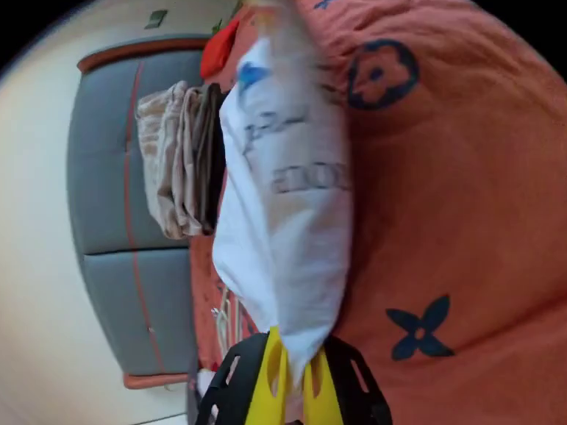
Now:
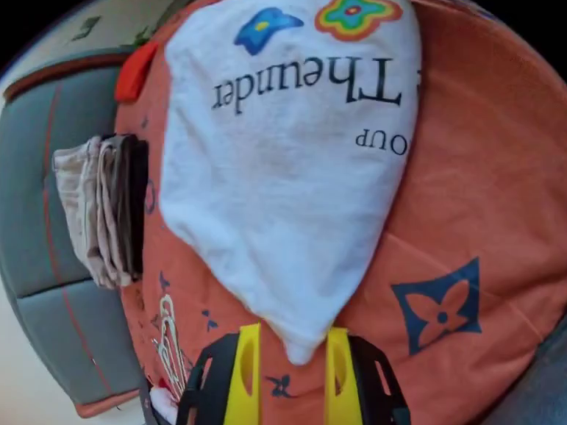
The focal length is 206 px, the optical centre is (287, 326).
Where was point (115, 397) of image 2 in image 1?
[165, 376]
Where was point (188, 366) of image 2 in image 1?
[247, 333]
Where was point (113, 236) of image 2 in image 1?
[189, 177]
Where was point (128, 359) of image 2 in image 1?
[186, 340]
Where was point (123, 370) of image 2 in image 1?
[178, 350]
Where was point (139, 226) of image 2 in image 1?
[219, 172]
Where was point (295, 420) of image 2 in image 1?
[419, 416]
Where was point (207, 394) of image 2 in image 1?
on the gripper
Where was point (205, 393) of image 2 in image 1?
on the gripper
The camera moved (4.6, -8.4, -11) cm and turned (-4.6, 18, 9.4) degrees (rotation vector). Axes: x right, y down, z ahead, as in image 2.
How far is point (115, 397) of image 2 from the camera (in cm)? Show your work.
Match in image 1: (165, 376)
Lens distortion: too large to triangulate
Estimated depth ≈ 116.1 cm
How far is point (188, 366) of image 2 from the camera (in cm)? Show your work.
Match in image 1: (247, 333)
Lens distortion: too large to triangulate
Estimated depth ≈ 42.6 cm
